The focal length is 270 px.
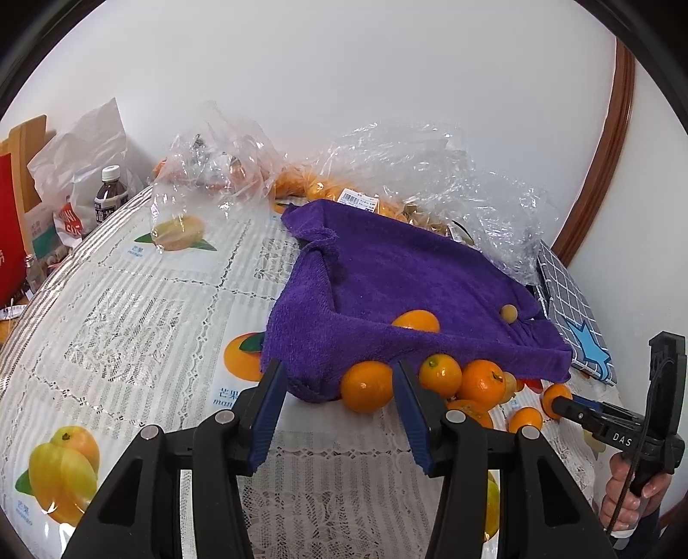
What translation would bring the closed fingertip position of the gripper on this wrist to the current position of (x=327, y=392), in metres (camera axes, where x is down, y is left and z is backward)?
(0.022, 0.007, -0.021)

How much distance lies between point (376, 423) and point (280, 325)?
3.47 inches

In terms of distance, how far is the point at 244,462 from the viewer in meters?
0.061

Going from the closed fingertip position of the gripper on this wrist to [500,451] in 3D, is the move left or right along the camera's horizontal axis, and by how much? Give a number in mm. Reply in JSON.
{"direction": "right", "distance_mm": 49}

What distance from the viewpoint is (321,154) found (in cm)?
38.6

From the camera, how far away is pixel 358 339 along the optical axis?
0.160 meters

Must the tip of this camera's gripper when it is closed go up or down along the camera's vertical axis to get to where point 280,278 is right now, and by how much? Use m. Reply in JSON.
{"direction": "up", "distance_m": 0.053}

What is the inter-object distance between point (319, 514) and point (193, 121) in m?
0.573

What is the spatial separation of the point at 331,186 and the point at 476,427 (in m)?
0.389

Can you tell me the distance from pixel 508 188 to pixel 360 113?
286mm

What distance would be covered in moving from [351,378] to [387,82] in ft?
1.587

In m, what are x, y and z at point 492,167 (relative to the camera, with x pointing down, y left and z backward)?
(-0.289, -0.334, -0.459)

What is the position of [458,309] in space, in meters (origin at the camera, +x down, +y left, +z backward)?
(0.012, -0.136, -0.282)

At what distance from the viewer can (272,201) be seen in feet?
1.133

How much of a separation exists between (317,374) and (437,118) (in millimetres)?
503

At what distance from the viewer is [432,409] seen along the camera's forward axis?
0.081 m

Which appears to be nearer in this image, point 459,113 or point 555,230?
point 459,113

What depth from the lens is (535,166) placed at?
45.0cm

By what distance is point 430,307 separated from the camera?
265 millimetres

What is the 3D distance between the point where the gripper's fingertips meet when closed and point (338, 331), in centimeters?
3.0

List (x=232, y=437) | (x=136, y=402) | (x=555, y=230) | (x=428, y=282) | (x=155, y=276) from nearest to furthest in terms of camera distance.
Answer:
1. (x=232, y=437)
2. (x=136, y=402)
3. (x=155, y=276)
4. (x=428, y=282)
5. (x=555, y=230)

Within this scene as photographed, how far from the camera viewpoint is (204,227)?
0.823ft

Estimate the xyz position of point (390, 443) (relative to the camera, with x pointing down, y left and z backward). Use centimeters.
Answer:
(8.9, -3.1, -14.4)

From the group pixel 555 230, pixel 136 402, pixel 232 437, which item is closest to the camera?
pixel 232 437

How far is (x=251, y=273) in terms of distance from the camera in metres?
0.223

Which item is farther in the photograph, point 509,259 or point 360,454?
point 509,259
